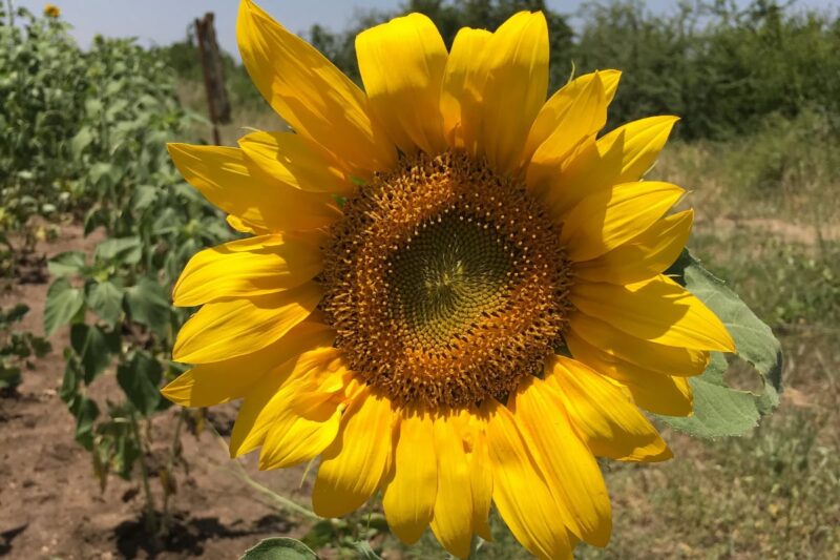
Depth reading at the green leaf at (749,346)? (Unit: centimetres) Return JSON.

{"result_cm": 58.0}

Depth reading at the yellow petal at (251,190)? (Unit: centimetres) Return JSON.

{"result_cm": 55.3}

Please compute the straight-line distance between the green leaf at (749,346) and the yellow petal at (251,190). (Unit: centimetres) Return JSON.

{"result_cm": 23.6}

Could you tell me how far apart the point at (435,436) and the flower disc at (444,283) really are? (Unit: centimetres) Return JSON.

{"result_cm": 8.1}

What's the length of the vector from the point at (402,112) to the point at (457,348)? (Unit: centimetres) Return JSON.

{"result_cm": 11.6}

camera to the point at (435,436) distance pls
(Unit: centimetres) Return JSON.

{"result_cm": 56.0}

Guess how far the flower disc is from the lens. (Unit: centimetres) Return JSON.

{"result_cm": 60.4}

